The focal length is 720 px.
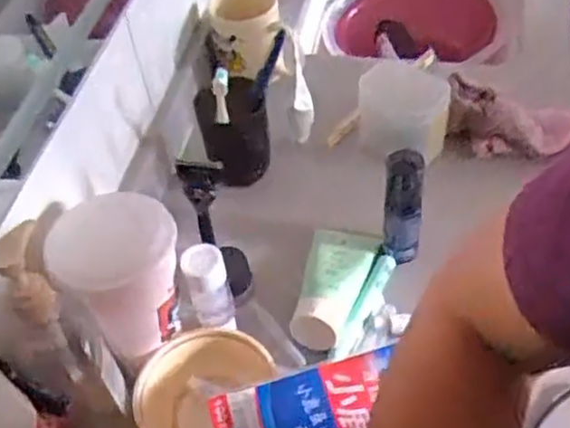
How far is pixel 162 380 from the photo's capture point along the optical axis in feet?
2.003

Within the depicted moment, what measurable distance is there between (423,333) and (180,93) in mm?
471

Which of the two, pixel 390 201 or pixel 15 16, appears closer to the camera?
pixel 390 201

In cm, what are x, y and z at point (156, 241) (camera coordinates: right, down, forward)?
(-9.3, 2.0, 52.2)

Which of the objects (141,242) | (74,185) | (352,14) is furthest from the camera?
(352,14)

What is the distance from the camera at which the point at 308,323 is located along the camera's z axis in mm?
615

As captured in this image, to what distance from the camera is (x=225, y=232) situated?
27.98 inches

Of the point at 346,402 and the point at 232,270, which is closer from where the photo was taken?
the point at 346,402

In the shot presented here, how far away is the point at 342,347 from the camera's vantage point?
0.624 metres

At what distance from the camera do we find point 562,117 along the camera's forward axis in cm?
77.0

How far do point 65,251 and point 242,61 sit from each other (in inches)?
16.86

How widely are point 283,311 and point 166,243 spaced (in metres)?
0.179

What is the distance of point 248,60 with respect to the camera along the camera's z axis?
866 millimetres

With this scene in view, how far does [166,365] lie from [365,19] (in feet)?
2.304

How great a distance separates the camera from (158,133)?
0.772m

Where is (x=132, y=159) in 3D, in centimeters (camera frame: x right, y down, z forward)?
(-15.7, -5.6, 74.4)

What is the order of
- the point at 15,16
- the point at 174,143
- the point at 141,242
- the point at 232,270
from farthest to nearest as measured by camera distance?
the point at 15,16
the point at 174,143
the point at 232,270
the point at 141,242

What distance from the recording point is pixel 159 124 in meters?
0.771

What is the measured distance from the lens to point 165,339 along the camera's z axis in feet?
1.961

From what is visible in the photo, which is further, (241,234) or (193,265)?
(241,234)

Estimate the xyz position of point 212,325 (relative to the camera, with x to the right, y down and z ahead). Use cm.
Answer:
(-6.1, 9.4, 60.7)

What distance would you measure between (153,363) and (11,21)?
86.8 cm

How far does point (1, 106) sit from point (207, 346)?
42.0cm
